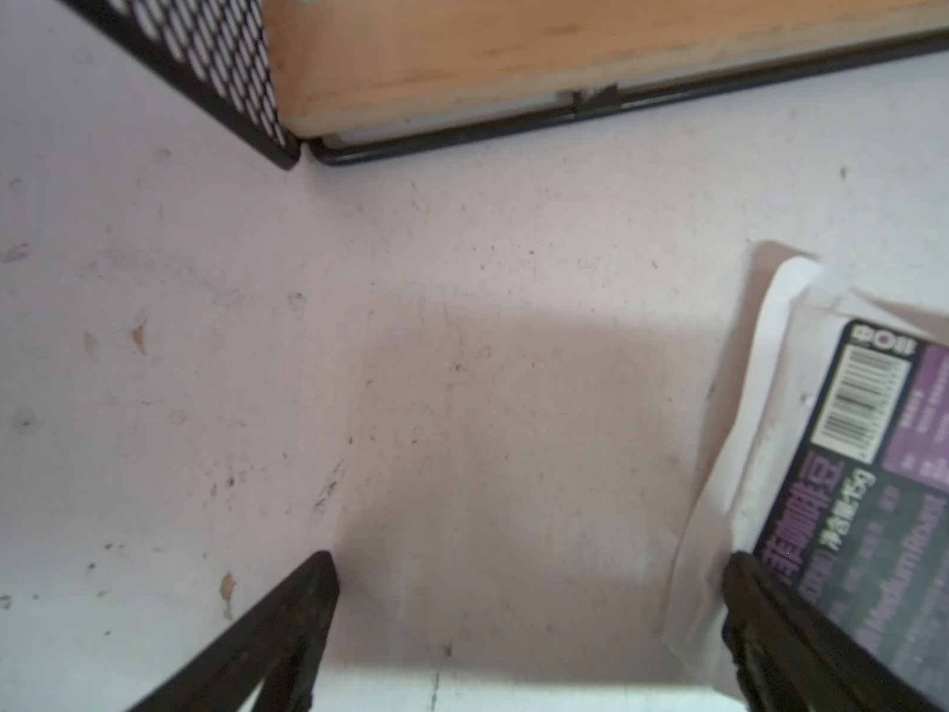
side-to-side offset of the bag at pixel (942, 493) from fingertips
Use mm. Estimate: 92 mm right.
